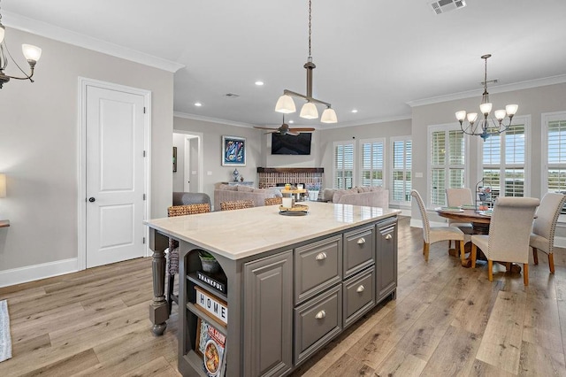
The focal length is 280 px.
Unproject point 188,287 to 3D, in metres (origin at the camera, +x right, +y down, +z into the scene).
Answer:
(-0.58, 0.61, 1.72)

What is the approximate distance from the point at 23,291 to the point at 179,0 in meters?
3.31

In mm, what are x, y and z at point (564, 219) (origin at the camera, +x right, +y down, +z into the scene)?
(4667, 520, 4641)

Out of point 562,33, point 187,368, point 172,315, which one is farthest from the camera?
point 562,33

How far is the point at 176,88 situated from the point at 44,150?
9.20 ft

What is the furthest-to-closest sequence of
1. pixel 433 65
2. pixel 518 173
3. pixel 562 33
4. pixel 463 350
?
pixel 518 173 > pixel 433 65 > pixel 562 33 > pixel 463 350

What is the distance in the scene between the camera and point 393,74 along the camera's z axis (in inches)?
184

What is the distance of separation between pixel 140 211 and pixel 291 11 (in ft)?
10.4

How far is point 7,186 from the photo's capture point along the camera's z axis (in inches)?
117

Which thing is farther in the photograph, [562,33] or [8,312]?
[562,33]

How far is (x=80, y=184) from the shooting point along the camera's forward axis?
3432 mm

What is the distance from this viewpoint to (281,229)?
5.94 ft

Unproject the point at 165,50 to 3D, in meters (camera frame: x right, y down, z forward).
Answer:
(-1.57, -1.84, 3.75)

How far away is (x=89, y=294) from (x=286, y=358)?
2.31m

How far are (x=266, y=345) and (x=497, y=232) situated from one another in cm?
305

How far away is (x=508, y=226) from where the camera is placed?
3.10 meters

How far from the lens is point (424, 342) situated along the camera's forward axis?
6.67 ft

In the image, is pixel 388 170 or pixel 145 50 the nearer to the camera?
pixel 145 50

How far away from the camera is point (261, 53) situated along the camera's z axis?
3865mm

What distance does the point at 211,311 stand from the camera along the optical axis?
154 centimetres

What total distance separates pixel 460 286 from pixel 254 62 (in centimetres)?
393

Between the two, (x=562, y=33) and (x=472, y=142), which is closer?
(x=562, y=33)

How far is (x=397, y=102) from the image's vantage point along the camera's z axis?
253 inches
